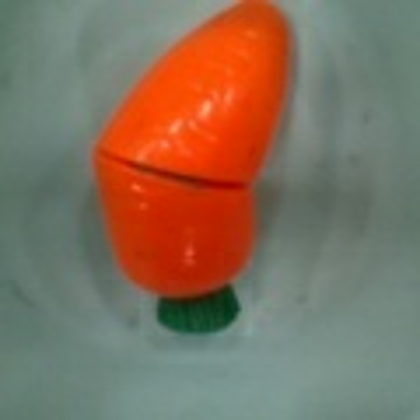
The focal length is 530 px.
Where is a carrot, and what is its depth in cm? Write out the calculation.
Pixel: (180, 162)
Endpoints: (153, 287), (215, 18)
Span in the image = sqrt((215 - 153)^2 + (287 - 18)^2) = 276 px
True span: about 5.9 cm
Depth = focal length * true span / span in the image = 530 * 5.9 / 276 = 11.3 cm
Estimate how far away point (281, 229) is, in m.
0.14
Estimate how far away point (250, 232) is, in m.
0.12
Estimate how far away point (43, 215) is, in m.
0.14
